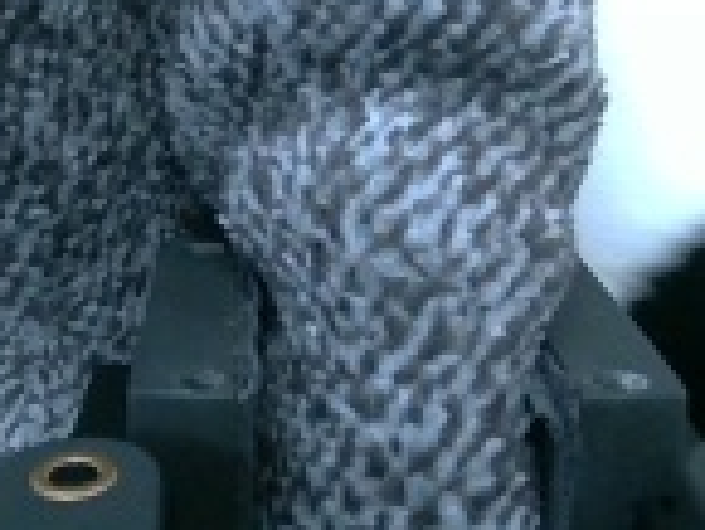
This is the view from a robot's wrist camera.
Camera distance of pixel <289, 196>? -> 8.1 centimetres
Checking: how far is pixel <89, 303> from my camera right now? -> 9.7 centimetres
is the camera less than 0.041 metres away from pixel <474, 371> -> No
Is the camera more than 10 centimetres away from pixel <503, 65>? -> No
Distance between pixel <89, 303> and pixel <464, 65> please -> 4.2 centimetres
